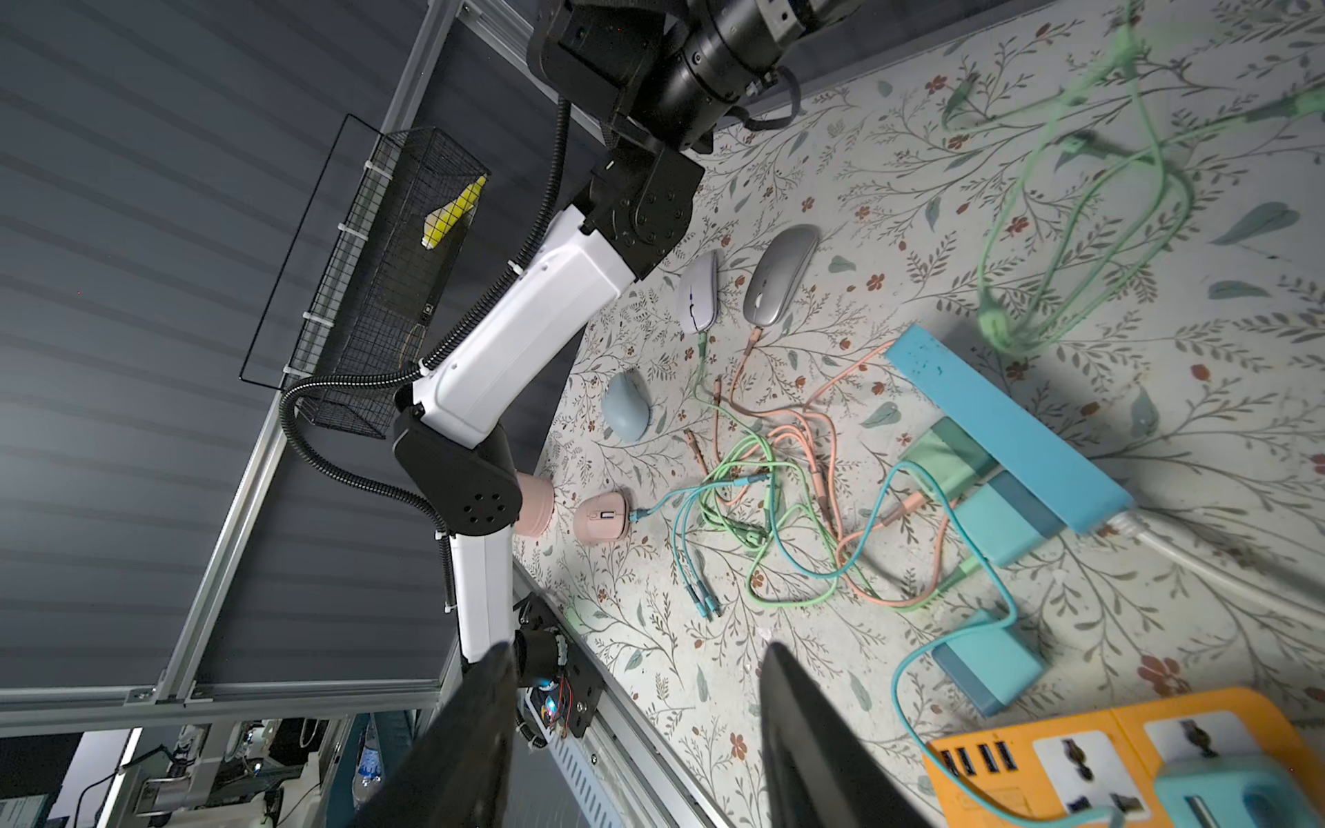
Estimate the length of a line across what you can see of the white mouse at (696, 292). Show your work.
True span: about 10.1 cm
Opposite edges: (696, 258), (696, 332)
Span in the image = 332 - 258 = 74 px
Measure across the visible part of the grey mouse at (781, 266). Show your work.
True span: about 11.6 cm
Opposite edges: (755, 326), (800, 225)
Span in the image = sqrt((800 - 755)^2 + (326 - 225)^2) = 111 px
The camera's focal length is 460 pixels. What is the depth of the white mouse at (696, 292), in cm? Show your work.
Distance from the camera = focal length * true span / span in the image = 460 * 10.1 / 74 = 62.8 cm
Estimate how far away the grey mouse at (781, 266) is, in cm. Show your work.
Distance from the camera = focal length * true span / span in the image = 460 * 11.6 / 111 = 48.1 cm
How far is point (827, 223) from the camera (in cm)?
50.2
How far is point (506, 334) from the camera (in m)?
0.316
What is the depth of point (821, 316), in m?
0.476
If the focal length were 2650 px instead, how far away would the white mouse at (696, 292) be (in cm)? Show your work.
Distance from the camera = focal length * true span / span in the image = 2650 * 10.1 / 74 = 361.7 cm
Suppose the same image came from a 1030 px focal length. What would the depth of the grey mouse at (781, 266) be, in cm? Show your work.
Distance from the camera = focal length * true span / span in the image = 1030 * 11.6 / 111 = 107.6 cm
